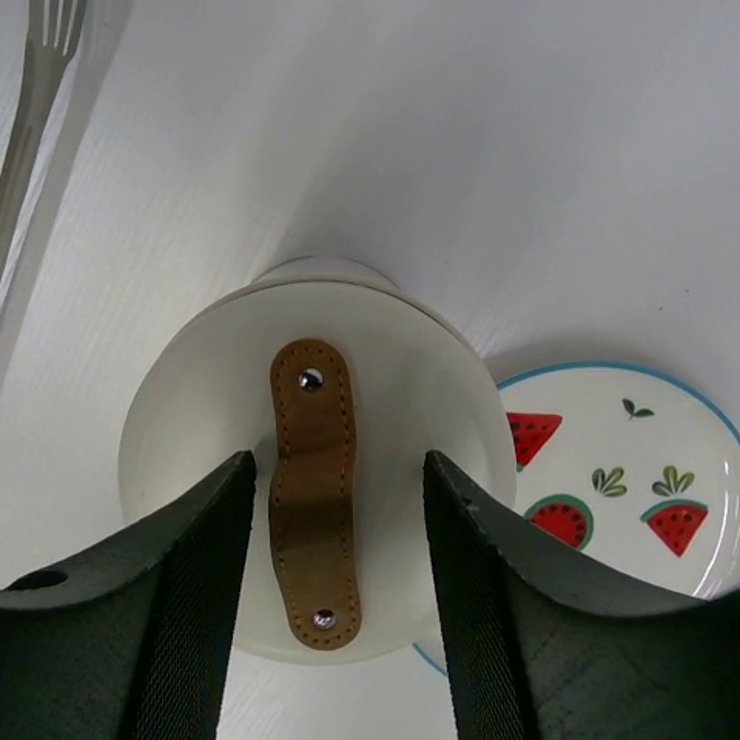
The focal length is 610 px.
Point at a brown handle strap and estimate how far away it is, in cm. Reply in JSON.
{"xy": [312, 494], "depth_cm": 14.2}
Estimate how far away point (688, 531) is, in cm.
33.3
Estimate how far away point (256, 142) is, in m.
0.281
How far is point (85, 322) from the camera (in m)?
0.300
